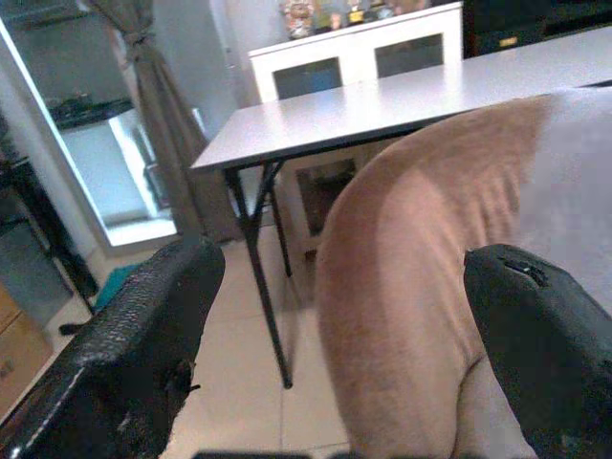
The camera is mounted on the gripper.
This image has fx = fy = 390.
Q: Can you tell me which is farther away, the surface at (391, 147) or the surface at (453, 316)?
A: I think the surface at (391, 147).
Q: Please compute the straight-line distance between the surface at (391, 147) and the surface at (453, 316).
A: Straight line: 29.2 cm.
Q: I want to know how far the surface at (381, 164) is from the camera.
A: Depth: 62.3 cm.
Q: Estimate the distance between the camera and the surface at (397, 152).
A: About 63.8 cm from the camera.
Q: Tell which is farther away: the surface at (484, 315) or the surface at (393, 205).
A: The surface at (393, 205) is further.
